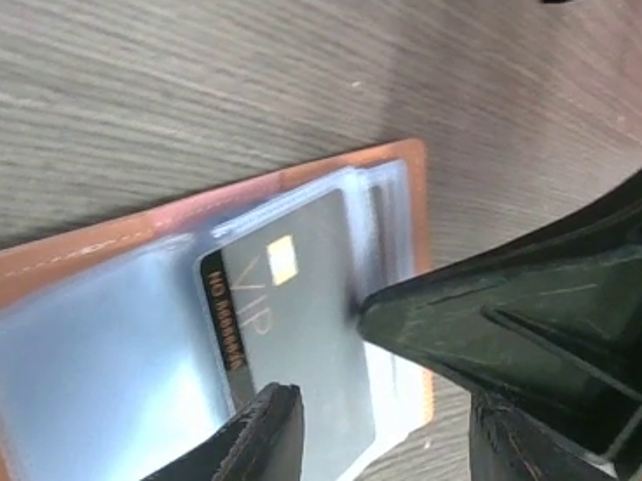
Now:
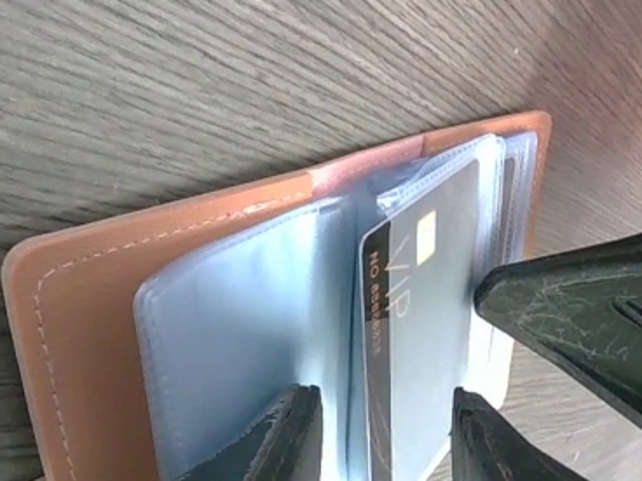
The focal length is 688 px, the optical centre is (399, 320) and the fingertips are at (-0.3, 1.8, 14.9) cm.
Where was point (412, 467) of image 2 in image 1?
out of view
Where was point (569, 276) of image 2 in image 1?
[434, 293]
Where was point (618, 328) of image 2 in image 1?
[495, 335]
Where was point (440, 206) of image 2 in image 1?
[295, 231]
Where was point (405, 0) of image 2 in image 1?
[201, 66]
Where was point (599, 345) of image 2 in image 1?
[481, 353]
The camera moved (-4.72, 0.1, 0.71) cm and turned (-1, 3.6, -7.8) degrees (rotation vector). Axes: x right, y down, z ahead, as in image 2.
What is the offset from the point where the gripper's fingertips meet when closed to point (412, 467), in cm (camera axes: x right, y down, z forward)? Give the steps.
Match in image 1: out of view, so can't triangulate
Depth by eye ≈ 18.9 cm
Right of the camera = (x − centre x) × depth / focal length = (412 − 399) × 18.9 / 688 = 0.4 cm
Down from the camera = (y − centre y) × depth / focal length = (467 − 320) × 18.9 / 688 = 4.0 cm
Offset = (right, down, depth) − fingertips = (0.4, 4.0, 18.9) − (-0.3, 1.8, 14.9) = (0.7, 2.2, 4.0) cm
Would closing now pinch that exact spot? no
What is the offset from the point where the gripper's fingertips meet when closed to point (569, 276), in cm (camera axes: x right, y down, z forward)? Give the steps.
Match in image 1: (434, 293)
Lens distortion: small
Corrected for the turn = (434, 293) rotated by (1, -3.6, 7.8) degrees = (395, 283)
Shift in x = 395 − 569 = -174 px
Pixels from centre = 395 − 399 = -4 px
Depth = (focal length × move right − pixels from centre × move ahead) / shift = (688 × (-4.72) − (-4) × 0.71) / (-174) = (-3247.36 − (-2.84)) / (-174) = -3244.52 / (-174) = 18.6 cm
Right of the camera = (x − centre x) × depth / focal length = (569 − 399) × 18.6 / 688 = 4.6 cm
Down from the camera = (y − centre y) × depth / focal length = (276 − 320) × 18.6 / 688 = -1.2 cm
Offset = (right, down, depth) − fingertips = (4.6, -1.2, 18.6) − (-0.3, 1.8, 14.9) = (4.9, -3.0, 3.7) cm
Would closing now pinch that exact spot? no
